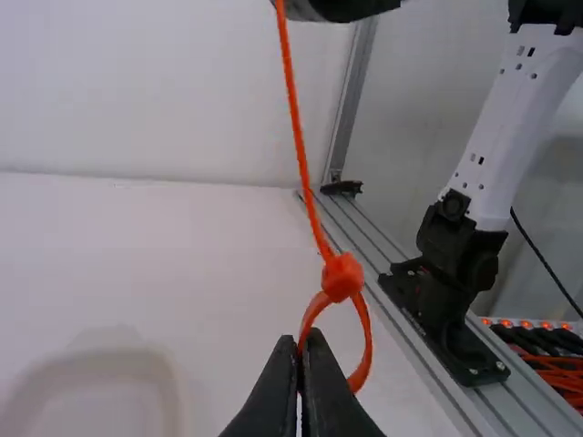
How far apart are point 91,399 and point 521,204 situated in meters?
1.184

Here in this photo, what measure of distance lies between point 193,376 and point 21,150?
2.175 ft

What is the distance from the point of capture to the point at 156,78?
0.733m

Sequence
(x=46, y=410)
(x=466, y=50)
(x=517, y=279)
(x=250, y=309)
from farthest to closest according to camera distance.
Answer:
(x=517, y=279) → (x=466, y=50) → (x=250, y=309) → (x=46, y=410)

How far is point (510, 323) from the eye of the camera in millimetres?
589

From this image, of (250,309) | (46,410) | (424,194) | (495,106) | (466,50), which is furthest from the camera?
(424,194)

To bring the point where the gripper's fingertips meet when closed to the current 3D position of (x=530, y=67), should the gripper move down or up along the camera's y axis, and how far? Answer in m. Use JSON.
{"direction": "up", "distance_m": 0.177}

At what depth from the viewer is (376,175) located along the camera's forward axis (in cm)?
96.7

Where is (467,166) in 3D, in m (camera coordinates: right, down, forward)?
(0.182, -0.061, 0.383)

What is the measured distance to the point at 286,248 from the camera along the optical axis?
0.651 meters

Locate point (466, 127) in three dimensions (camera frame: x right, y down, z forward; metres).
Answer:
(0.460, -0.261, 0.970)

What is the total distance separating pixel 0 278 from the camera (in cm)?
44.9

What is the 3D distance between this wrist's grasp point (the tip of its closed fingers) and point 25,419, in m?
0.331

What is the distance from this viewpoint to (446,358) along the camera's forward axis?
41.3 centimetres

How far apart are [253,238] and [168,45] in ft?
1.403

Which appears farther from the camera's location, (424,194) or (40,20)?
(424,194)

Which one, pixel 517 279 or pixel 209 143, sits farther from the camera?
pixel 517 279

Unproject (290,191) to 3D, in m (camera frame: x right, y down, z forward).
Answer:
(-0.024, -0.078, 0.920)

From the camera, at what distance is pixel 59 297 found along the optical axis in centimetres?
43.7

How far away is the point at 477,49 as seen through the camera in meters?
0.868

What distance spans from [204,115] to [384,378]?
64.5 cm

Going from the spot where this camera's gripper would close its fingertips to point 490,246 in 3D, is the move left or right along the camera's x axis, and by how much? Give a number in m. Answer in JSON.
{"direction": "right", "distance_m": 0.210}

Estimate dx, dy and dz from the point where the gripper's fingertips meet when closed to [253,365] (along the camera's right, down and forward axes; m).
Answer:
(-0.052, 0.127, 0.305)

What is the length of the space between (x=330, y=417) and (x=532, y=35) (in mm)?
397

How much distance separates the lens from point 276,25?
0.748 m

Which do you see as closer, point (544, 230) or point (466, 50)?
point (466, 50)

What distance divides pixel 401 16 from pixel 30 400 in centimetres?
91.0
